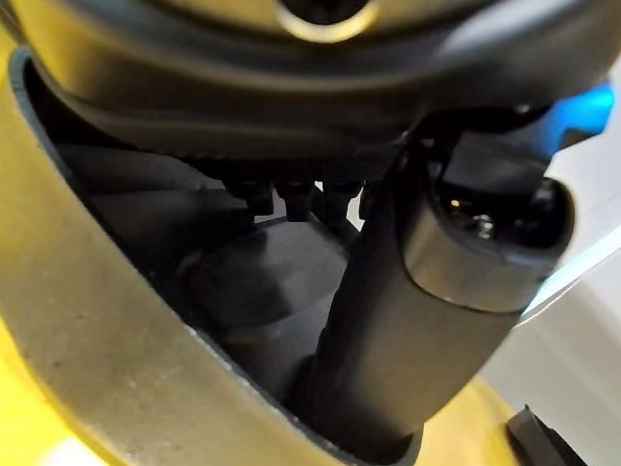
1. Point (0, 237) is it farther from camera than point (186, 230)? True or false?
False.
2. Point (152, 235) is it farther from camera than point (14, 235)? True or false?
True.
3. Point (445, 379) — depth? Report lengths in inches. Use a full sentence.
The camera sees point (445, 379) at a depth of 2.9 inches.
4. Based on this photo, what's the distance between point (14, 235) and point (445, 379)? Report lengths in inches. Use a full sentence.
The distance from point (14, 235) to point (445, 379) is 4.0 inches.
5. I'd like the distance from the camera to point (453, 172). Report lengths in inches. Use a full sentence.
The depth of point (453, 172) is 2.3 inches.
